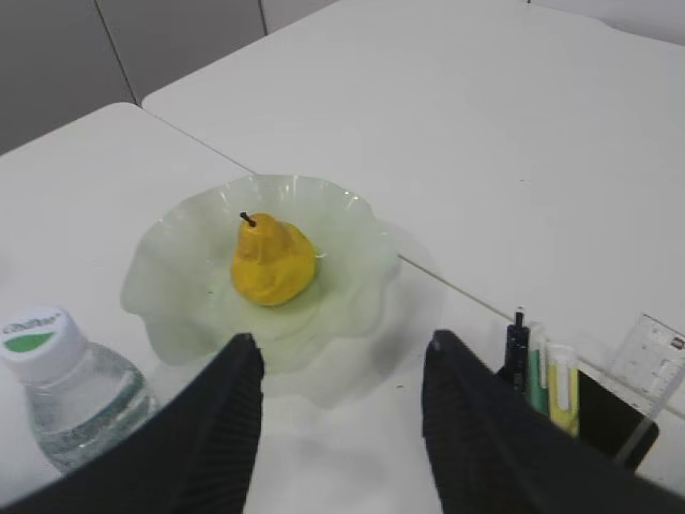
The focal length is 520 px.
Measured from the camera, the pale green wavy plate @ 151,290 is 17 inches away.
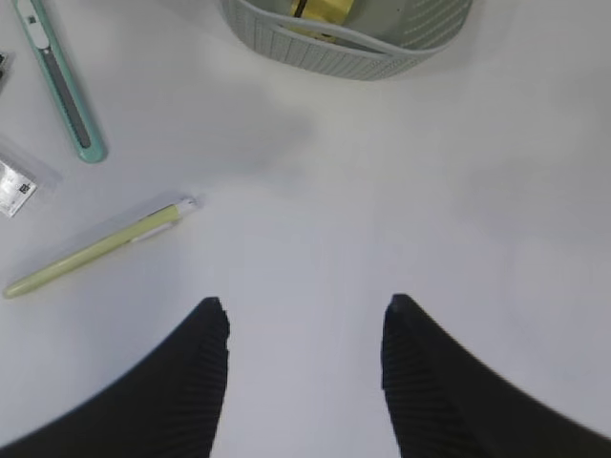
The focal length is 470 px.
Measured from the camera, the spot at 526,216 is 14 inches away.
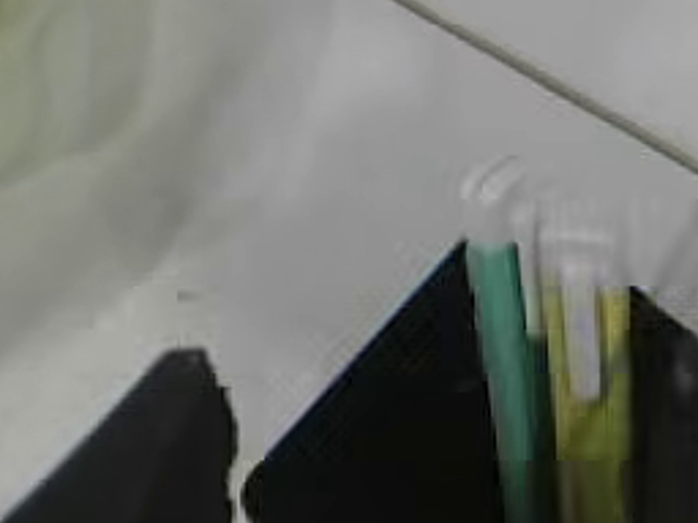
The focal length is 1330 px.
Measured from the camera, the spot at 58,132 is 14 inches away.
